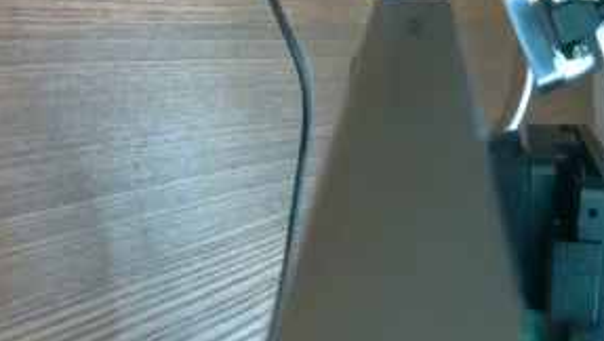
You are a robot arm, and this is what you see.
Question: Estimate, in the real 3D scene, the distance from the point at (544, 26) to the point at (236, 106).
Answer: 231 mm

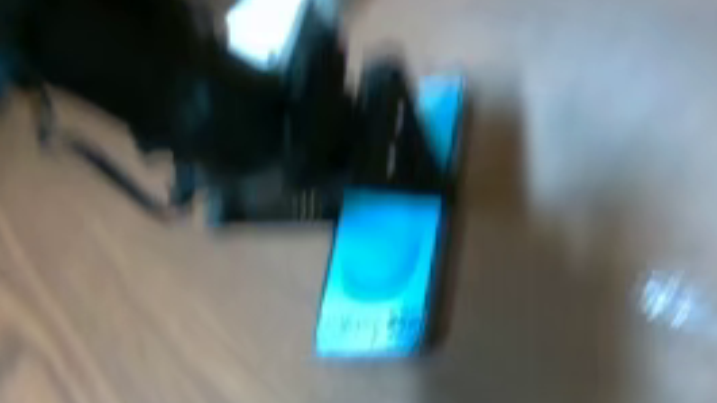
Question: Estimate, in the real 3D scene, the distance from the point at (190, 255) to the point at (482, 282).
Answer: 221 mm

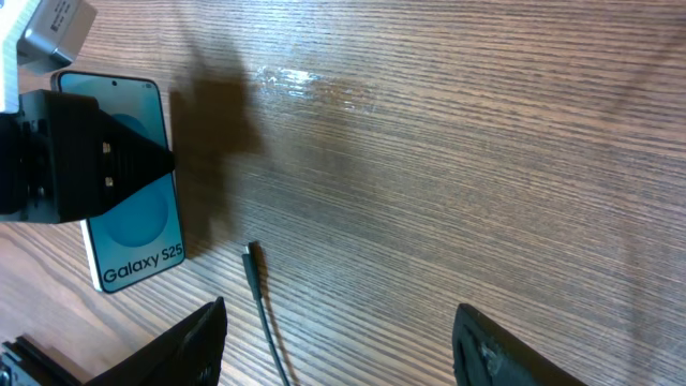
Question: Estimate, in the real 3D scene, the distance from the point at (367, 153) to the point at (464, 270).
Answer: 86 mm

